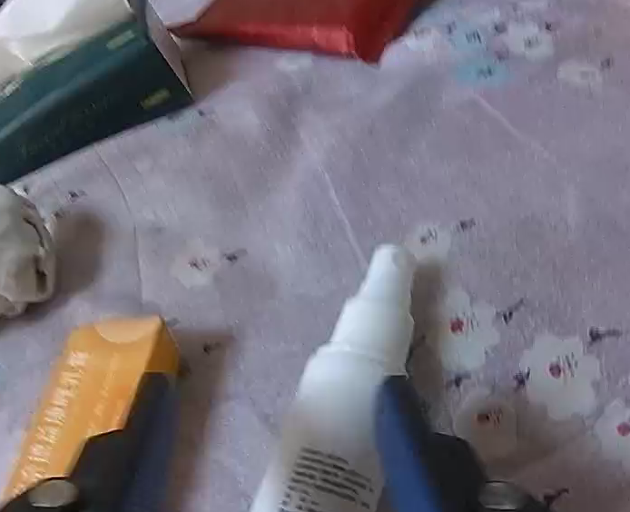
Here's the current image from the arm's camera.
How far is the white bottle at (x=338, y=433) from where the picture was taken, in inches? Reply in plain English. The range from the camera to the white bottle at (x=338, y=433) is 5.3 in.
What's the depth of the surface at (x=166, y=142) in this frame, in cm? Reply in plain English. The depth of the surface at (x=166, y=142) is 27.0 cm.
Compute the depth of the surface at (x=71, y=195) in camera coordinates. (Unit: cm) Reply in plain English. The range from the camera to the surface at (x=71, y=195) is 27.4 cm.
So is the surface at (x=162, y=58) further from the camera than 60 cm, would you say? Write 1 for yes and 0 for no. 0
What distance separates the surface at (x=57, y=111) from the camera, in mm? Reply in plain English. The estimated depth of the surface at (x=57, y=111) from the camera is 285 mm.
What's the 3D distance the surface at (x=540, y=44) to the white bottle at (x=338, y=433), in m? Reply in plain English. Going straight from the surface at (x=540, y=44) to the white bottle at (x=338, y=433) covers 0.199 m.
